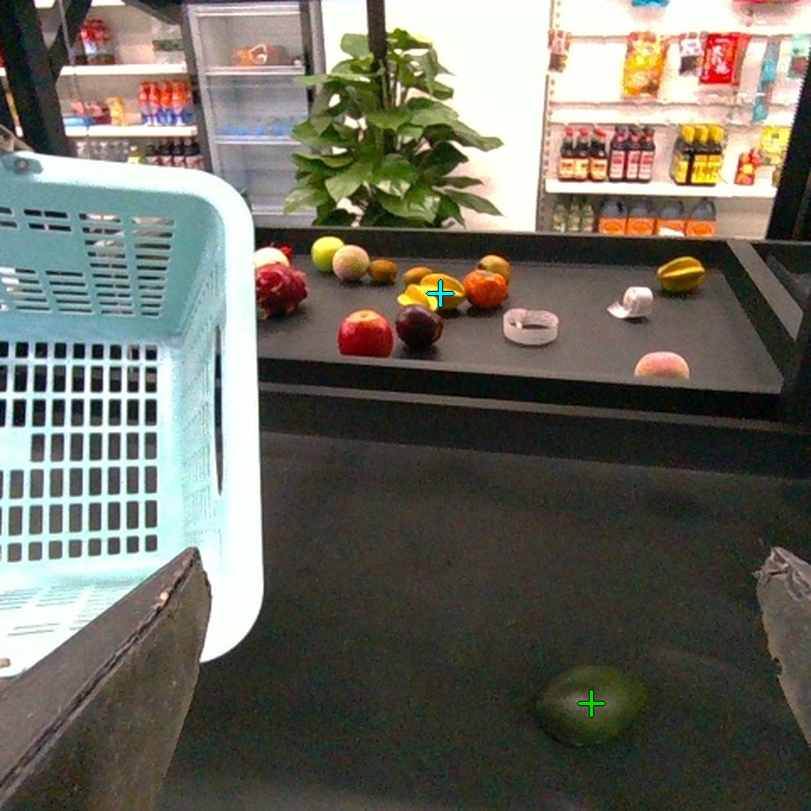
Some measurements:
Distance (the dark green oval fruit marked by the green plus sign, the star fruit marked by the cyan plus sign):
91.3 cm
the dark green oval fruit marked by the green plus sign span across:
7.5 cm
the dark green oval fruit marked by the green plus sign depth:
53.0 cm
